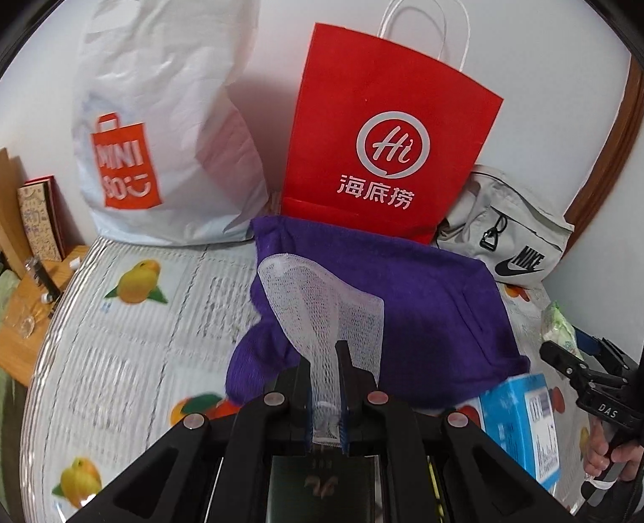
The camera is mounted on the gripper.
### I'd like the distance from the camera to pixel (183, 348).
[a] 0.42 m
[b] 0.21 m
b

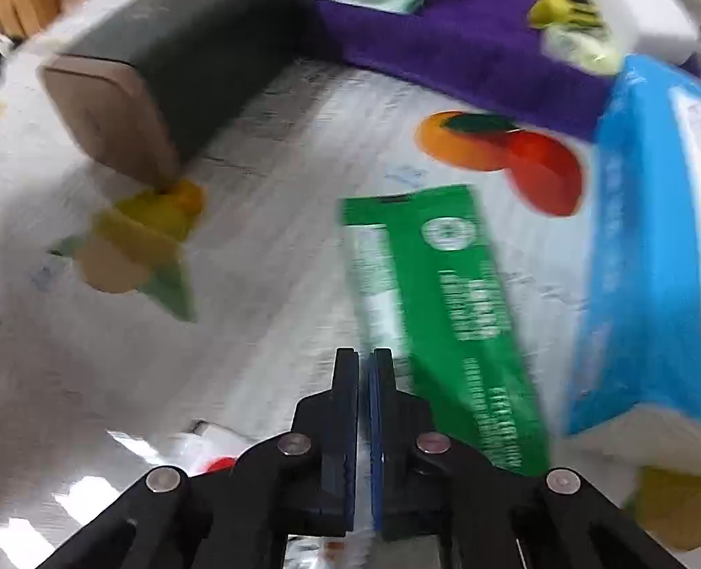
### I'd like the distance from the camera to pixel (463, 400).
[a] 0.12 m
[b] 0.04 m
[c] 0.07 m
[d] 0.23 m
a

